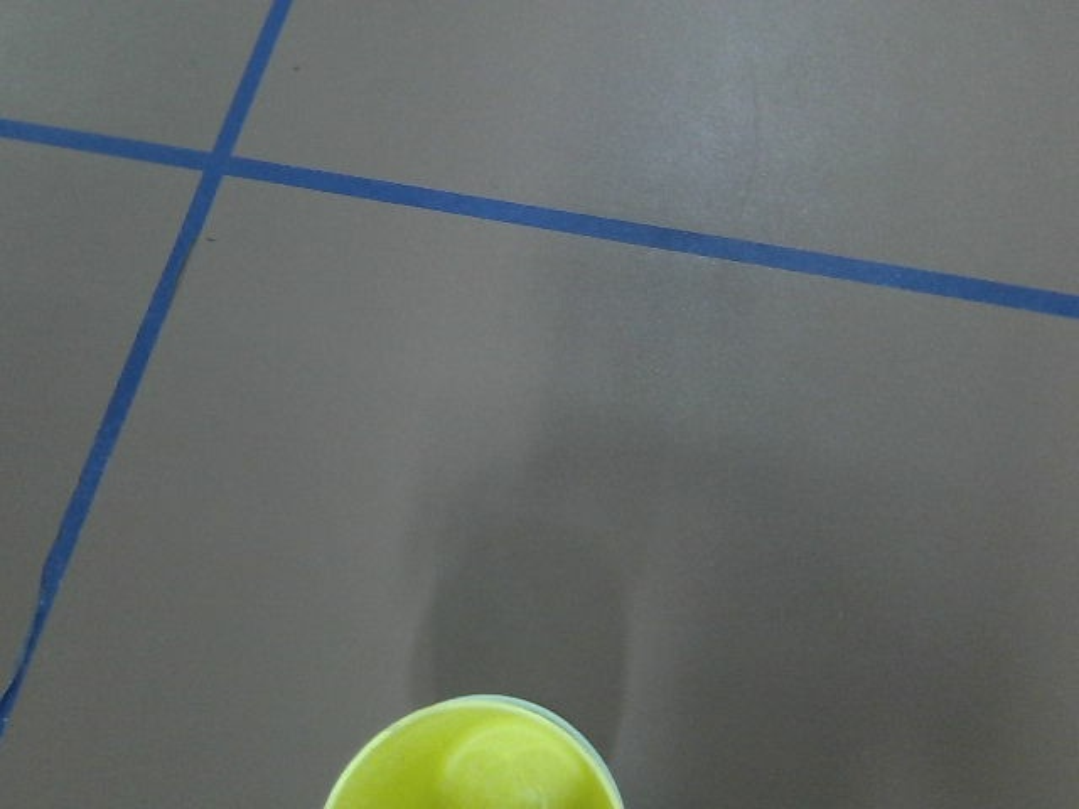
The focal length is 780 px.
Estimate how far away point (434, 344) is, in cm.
32.7
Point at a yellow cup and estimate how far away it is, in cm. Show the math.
Pixel: (466, 750)
Opposite edges: (359, 752), (595, 752)
Apparent size = 595 - 359 = 236 px
Real size ≈ 6.6 cm
Distance from the camera = focal length * real size / apparent size = 780 * 6.6 / 236 = 21.8 cm
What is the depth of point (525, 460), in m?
0.313
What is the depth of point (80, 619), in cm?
30.9
